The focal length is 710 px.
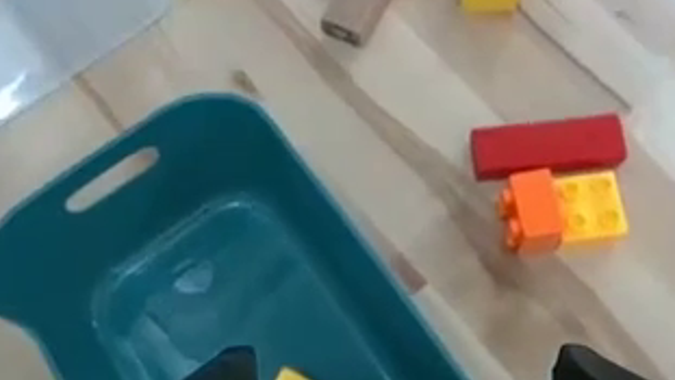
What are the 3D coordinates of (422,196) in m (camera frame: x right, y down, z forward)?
(0.045, 0.004, 0.372)

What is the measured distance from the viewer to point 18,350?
1.190ft

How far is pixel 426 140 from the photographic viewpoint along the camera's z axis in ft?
1.26

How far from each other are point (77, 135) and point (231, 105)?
13.8 cm

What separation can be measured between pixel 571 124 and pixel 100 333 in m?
0.26

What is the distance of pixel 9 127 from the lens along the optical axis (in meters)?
0.41

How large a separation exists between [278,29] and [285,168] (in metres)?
0.12

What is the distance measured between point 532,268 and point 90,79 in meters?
0.27

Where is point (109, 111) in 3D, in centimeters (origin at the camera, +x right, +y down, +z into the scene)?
(-13.0, -4.4, 41.1)

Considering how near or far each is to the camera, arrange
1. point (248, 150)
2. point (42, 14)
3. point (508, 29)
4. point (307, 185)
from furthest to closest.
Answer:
1. point (508, 29)
2. point (42, 14)
3. point (248, 150)
4. point (307, 185)

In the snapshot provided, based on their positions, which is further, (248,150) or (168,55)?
(168,55)

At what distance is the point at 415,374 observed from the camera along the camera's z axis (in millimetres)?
323

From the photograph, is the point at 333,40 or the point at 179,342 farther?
the point at 333,40

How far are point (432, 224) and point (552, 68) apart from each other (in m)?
0.11

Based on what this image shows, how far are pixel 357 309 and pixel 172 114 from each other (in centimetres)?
12.6

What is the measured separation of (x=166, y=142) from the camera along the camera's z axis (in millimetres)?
326

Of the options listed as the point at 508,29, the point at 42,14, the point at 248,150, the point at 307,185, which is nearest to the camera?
the point at 307,185

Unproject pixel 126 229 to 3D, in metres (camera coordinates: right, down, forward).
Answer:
(-0.104, 0.020, 0.353)

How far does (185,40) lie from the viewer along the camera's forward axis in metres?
0.42

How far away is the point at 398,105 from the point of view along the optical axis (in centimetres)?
39.3

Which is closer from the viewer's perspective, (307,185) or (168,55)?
(307,185)

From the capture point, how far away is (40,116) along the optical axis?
0.41 meters

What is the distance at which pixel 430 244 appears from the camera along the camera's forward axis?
36.2 cm
